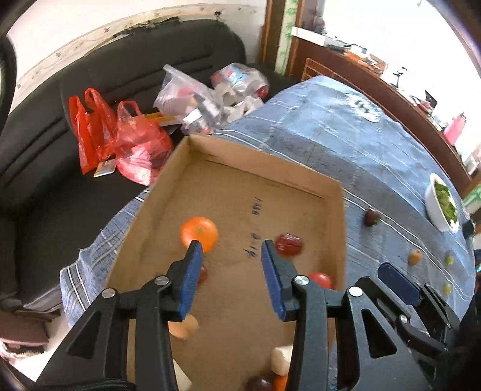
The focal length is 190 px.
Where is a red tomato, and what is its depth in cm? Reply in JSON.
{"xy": [321, 278], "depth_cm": 15.2}
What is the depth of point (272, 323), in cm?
14.7
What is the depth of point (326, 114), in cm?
34.3
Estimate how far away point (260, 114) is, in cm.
31.6
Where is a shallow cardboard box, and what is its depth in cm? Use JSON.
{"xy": [256, 196], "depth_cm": 21.7}
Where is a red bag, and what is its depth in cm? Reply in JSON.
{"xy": [142, 144], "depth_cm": 55.4}
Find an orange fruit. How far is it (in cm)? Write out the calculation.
Pixel: (199, 228)
Opposite edges: (181, 228), (217, 239)
Size in the image = √((217 - 181)² + (239 - 228)²) = 38 px
True size ≈ 3.5 cm
Depth = focal length · true size / size in the image = 190 · 3.5 / 38 = 17.5 cm
